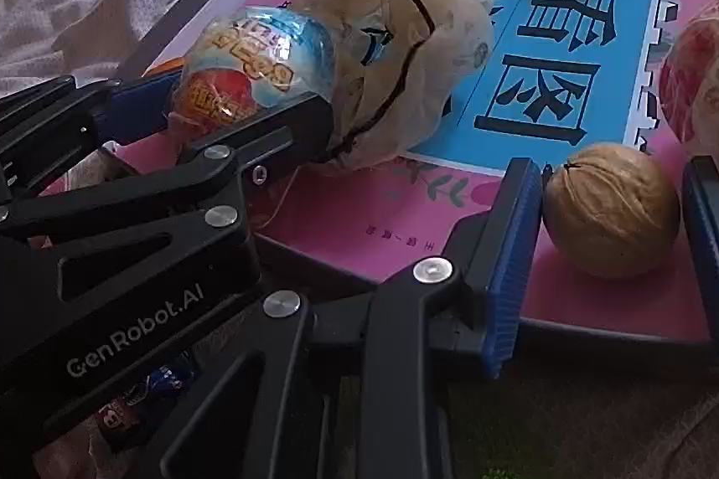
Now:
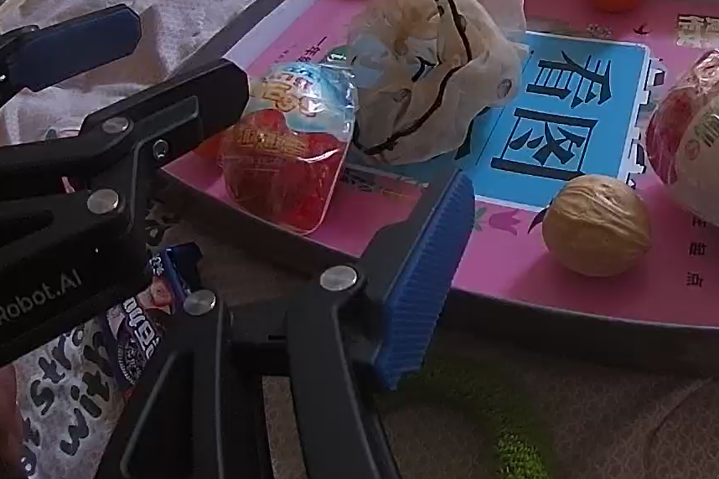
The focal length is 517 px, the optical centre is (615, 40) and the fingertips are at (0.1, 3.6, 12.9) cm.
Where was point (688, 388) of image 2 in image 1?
[714, 398]
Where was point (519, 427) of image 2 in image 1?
[506, 458]
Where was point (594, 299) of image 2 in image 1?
[607, 306]
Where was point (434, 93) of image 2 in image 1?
[394, 75]
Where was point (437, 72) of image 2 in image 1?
[393, 50]
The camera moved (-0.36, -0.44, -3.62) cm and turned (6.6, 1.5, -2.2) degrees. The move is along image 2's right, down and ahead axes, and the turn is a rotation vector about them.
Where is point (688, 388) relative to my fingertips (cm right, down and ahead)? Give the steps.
Match in image 1: (714, 398)
Lens distortion: large, but it mostly cancels out here
Without the rotation = (714, 398) rotated by (-6.6, -1.5, 2.2) degrees = (692, 496)
Parallax in y = 496 − 388 = 108 px
Pixels from centre = 496 − 40 = 456 px
Depth = (focal length × move down − pixels from centre × move ahead) / parallax = (517 × (-0.44) − 456 × (-3.62)) / 108 = (-227.48 − (-1650.72)) / 108 = 1423.24 / 108 = 13.2 cm
Right of the camera ≈ 2.2 cm
Down from the camera ≈ 10.8 cm
Offset = (right, down, depth) − fingertips = (2.2, 10.8, 13.2) − (0.1, 3.6, 12.9) = (2.1, 7.2, 0.3) cm
Between the fingers? no
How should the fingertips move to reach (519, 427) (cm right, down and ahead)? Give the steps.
Match in image 1: (506, 458)
Lens distortion: too large to triangulate
Estimated depth ≈ 10.7 cm
Right of the camera ≈ -2.6 cm
Down from the camera ≈ 10.3 cm
Offset = (right, down, depth) − fingertips = (-2.6, 10.3, 10.7) − (0.1, 3.6, 12.9) = (-2.7, 6.7, -2.2) cm
Between the fingers? no
